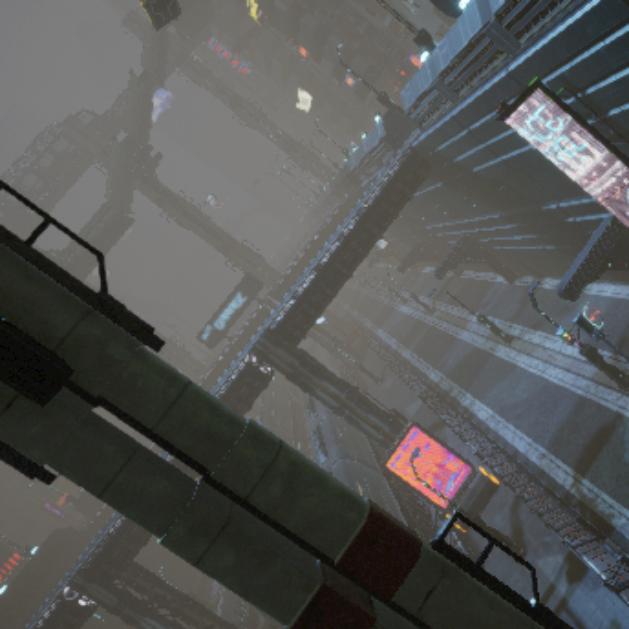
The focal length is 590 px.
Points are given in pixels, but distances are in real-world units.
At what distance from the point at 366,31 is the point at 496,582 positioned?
1817 inches

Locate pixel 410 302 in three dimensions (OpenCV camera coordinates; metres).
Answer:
(10.24, -1.49, 60.36)

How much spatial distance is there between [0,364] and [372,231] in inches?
914

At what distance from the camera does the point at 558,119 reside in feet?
56.3

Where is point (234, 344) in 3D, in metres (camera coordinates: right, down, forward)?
(-7.35, 2.51, 60.21)

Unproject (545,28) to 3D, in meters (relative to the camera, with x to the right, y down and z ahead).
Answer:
(6.25, -7.75, 14.24)

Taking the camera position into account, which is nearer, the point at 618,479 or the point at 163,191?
the point at 618,479

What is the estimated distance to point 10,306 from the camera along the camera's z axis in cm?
921

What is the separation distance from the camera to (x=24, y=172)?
258 feet

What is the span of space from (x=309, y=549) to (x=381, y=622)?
160cm

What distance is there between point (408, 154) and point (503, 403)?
13.9 metres

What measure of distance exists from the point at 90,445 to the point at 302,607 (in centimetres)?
411

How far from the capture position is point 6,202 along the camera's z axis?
82630mm

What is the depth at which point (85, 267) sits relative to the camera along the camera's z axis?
6400 centimetres

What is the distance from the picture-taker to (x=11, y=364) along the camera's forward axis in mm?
8768

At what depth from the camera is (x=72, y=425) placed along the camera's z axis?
9447 millimetres

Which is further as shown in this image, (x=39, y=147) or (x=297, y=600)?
(x=39, y=147)

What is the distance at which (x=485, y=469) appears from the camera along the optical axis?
92.2 ft

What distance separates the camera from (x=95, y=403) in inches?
390

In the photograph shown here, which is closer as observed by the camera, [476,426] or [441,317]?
[476,426]

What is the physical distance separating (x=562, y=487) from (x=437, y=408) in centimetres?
1345

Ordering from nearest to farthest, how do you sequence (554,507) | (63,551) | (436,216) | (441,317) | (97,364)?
(97,364) → (554,507) → (436,216) → (441,317) → (63,551)

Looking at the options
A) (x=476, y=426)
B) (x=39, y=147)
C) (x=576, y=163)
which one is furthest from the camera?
(x=39, y=147)
